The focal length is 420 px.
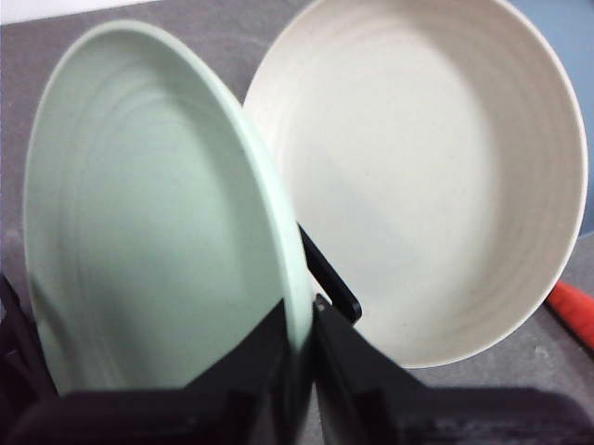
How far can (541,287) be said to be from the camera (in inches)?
6.94

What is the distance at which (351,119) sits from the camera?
239mm

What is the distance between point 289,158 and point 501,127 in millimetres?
126

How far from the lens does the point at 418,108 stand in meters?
0.214

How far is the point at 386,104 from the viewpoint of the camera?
8.84 inches

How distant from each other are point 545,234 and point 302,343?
4.91 inches

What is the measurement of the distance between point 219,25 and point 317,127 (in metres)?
0.274

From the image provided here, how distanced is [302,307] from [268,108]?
0.610ft

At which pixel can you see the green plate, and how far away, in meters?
(159, 233), 0.177 meters

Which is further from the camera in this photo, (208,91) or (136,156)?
(136,156)

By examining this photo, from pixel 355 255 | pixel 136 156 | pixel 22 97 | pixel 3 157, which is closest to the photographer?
pixel 136 156

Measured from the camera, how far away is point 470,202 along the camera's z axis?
0.200 meters

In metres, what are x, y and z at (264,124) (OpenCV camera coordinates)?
(-0.025, -0.063, 0.267)

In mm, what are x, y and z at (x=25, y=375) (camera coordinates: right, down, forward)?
(-157, 86, 238)

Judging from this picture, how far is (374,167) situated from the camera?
232mm

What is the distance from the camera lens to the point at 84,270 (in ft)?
0.718

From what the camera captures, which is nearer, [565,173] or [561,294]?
[565,173]

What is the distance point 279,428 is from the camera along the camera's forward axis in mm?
92
